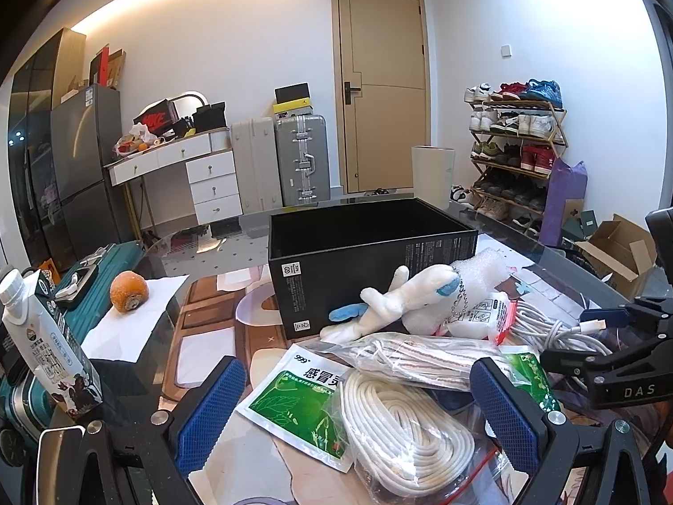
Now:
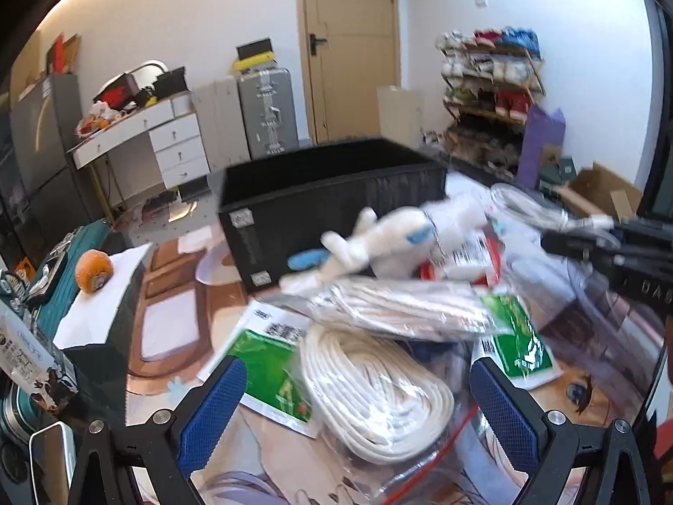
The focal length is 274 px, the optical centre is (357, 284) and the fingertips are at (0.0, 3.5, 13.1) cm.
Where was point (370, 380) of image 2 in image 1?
[401, 423]
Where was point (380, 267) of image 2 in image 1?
[411, 319]
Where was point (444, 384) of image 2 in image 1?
[466, 430]
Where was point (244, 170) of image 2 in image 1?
[287, 220]
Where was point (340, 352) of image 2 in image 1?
[376, 398]
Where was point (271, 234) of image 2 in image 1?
[315, 286]
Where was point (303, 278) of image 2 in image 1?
[342, 328]
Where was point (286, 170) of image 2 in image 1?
[328, 225]
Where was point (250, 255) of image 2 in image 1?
[295, 303]
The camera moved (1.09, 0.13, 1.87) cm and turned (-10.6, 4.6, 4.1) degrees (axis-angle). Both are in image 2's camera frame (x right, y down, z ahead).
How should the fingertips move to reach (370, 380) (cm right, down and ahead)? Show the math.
Match in image 1: (401, 423)
Lens distortion: too large to triangulate
Depth by eye ~ 12.9 cm
Right of the camera ~ 0.6 cm
Down from the camera ~ 4.7 cm
Offset = (right, down, depth) - fingertips = (0.6, 4.7, 12.9) - (0.0, 3.5, 13.1) = (0.6, 1.2, -0.2) cm
Between the fingers? maybe
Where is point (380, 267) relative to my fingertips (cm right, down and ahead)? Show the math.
Match in image 1: (411, 319)
Lens distortion: small
Without the rotation = (411, 319) rotated by (10.6, -4.6, -4.1) degrees = (389, 265)
Parallax in x = 389 - 380 = 9 px, too small to triangulate
Depth by eye ~ 18.5 cm
Right of the camera = (x - centre x) * depth / focal length = (380 - 357) * 18.5 / 274 = 1.6 cm
Down from the camera = (y - centre y) * depth / focal length = (267 - 284) * 18.5 / 274 = -1.1 cm
Offset = (right, down, depth) - fingertips = (1.6, -1.1, 18.5) - (0.0, 3.5, 13.1) = (1.6, -4.6, 5.4) cm
Between the fingers? no
